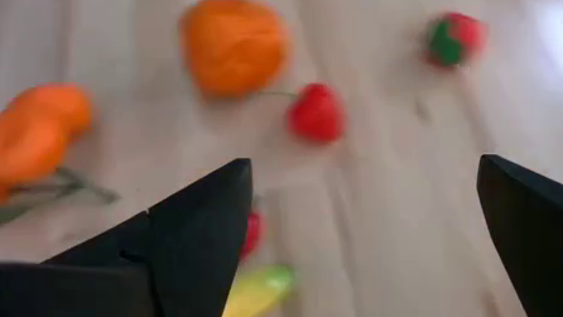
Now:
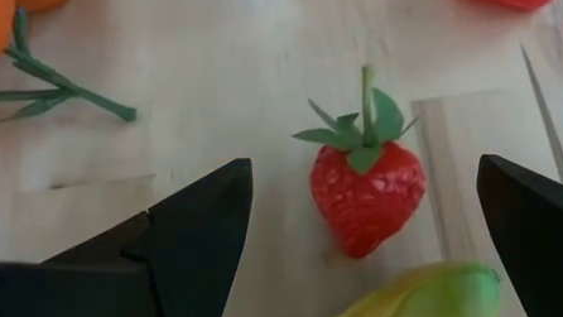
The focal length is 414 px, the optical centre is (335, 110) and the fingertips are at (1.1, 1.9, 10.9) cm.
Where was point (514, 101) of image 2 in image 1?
[316, 189]
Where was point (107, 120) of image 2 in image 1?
[99, 201]
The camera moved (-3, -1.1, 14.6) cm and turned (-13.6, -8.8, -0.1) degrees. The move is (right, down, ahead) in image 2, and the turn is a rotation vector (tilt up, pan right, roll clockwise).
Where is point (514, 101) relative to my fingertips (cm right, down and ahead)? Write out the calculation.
Match in image 1: (316, 189)
Lens distortion: small
Corrected for the turn = (316, 189) rotated by (13.6, 8.8, 0.1) degrees = (380, 90)
Parallax in x = 380 - 514 = -134 px
Pixels from centre = 380 - 335 = 45 px
Depth = (focal length * move right - pixels from centre * move ahead) / parallax = (414 * (-3) - 45 * 14.6) / (-134) = (-1242 - 657) / (-134) = -1899 / (-134) = 14.2 cm
Right of the camera = (x - centre x) * depth / focal length = (514 - 335) * 14.2 / 414 = 6.1 cm
Down from the camera = (y - centre y) * depth / focal length = (101 - 110) * 14.2 / 414 = -0.3 cm
Offset = (right, down, depth) - fingertips = (6.1, -0.3, 14.2) - (1.1, 1.9, 10.9) = (5.0, -2.2, 3.3) cm
Between the fingers? no
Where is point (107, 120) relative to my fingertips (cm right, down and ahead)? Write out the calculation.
Match in image 1: (99, 201)
Lens distortion: small
Corrected for the turn = (99, 201) rotated by (13.6, 8.8, 0.1) degrees = (181, 98)
Parallax in x = 181 - 107 = 74 px
Pixels from centre = 181 - 335 = -154 px
Depth = (focal length * move right - pixels from centre * move ahead) / parallax = (414 * (-3) - (-154) * 14.6) / 74 = (-1242 - (-2248.4)) / 74 = 1006.4 / 74 = 13.6 cm
Right of the camera = (x - centre x) * depth / focal length = (107 - 335) * 13.6 / 414 = -7.5 cm
Down from the camera = (y - centre y) * depth / focal length = (120 - 110) * 13.6 / 414 = 0.3 cm
Offset = (right, down, depth) - fingertips = (-7.5, 0.3, 13.6) - (1.1, 1.9, 10.9) = (-8.6, -1.6, 2.7) cm
Between the fingers? no
